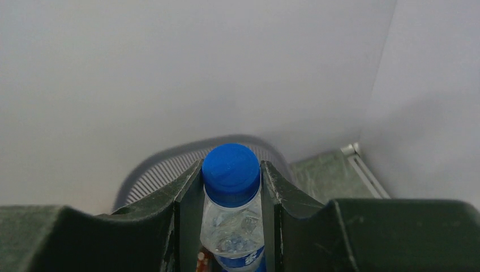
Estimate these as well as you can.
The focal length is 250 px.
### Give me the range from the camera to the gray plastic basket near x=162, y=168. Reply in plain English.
The gray plastic basket near x=162, y=168 sits about 39.5 cm away.

